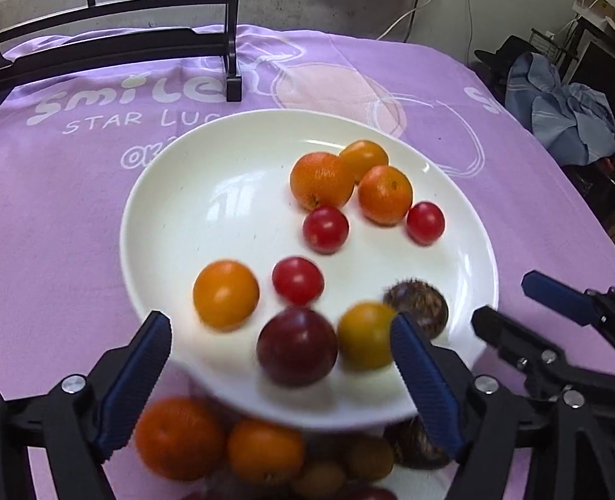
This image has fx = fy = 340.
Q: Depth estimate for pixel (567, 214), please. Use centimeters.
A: 32.8 centimeters
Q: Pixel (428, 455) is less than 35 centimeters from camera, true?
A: yes
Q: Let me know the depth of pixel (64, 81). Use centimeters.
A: 31.1 centimeters
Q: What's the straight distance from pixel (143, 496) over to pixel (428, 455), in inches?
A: 5.9 inches
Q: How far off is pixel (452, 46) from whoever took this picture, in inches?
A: 40.2 inches
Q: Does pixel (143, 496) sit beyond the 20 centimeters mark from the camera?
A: no
